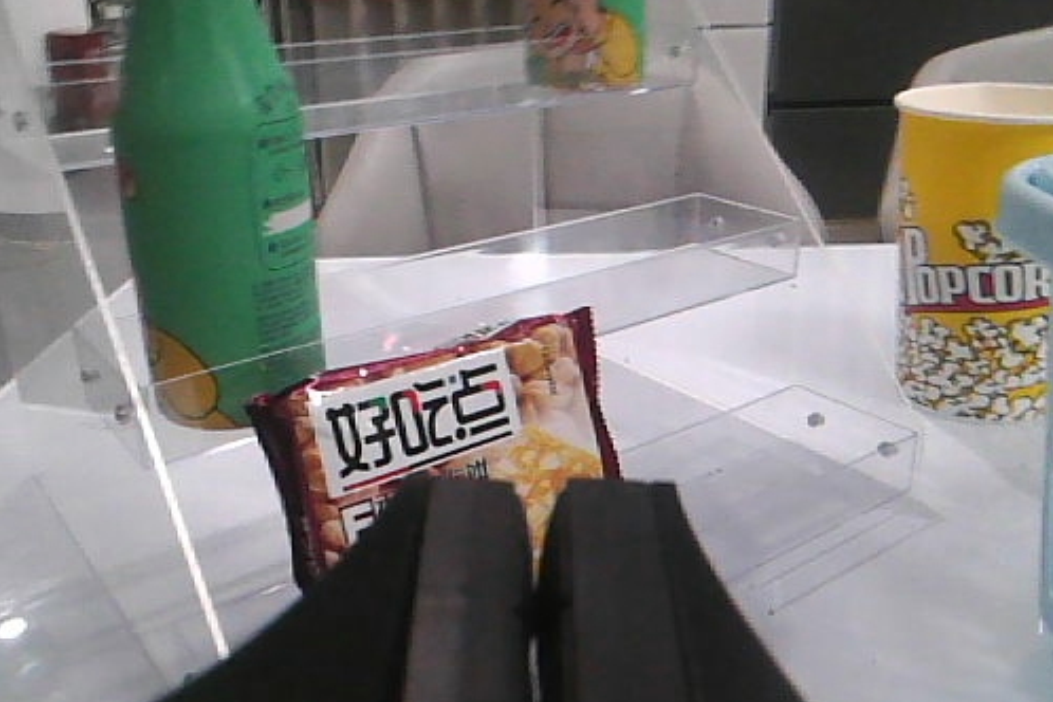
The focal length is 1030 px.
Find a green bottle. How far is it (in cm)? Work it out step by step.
Pixel: (208, 130)
Opposite edges: (115, 148), (301, 124)
Size in the image = √((301 - 115)² + (148 - 124)²) = 188 px
Real size ≈ 6.2 cm
Distance = focal length × real size / size in the image = 1030 × 6.2 / 188 = 34.0 cm
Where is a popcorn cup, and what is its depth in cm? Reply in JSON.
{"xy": [973, 297], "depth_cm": 57.1}
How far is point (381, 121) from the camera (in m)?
0.471
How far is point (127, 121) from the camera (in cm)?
35.1
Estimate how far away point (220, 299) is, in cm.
36.5
